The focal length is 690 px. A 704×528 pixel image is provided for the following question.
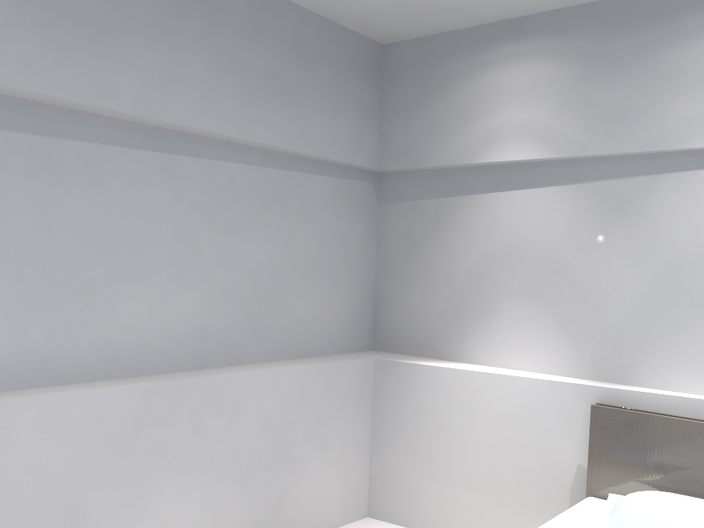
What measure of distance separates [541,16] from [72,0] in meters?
2.25

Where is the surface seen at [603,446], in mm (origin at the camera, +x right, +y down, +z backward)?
(1138, 825, -3129)

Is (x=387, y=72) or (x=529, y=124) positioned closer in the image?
(x=529, y=124)

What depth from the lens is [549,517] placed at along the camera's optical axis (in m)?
3.35

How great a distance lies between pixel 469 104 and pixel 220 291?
1.68 metres

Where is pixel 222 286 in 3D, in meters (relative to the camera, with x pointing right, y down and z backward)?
(-0.63, 0.11, -3.35)

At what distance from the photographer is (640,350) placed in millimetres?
3258

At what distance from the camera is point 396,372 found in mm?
3836

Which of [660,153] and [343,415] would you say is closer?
[660,153]

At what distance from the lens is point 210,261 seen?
3.29 m

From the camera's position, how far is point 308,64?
362 cm

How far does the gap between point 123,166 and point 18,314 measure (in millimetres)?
743

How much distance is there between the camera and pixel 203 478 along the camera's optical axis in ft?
10.1

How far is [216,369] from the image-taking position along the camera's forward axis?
3.29 meters

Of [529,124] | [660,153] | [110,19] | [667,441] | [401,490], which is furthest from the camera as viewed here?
[401,490]

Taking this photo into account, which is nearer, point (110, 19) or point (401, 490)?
point (110, 19)

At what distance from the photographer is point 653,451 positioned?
9.82ft

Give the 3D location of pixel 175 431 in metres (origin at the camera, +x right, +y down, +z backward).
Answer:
(-0.76, 0.72, -2.97)

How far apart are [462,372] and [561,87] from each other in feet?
5.03

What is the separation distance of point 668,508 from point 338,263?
2.11 meters

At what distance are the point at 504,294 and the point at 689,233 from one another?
97 cm

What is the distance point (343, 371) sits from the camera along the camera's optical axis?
12.3 ft

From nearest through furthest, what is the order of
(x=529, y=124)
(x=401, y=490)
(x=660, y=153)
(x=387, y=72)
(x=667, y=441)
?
(x=667, y=441), (x=660, y=153), (x=529, y=124), (x=401, y=490), (x=387, y=72)
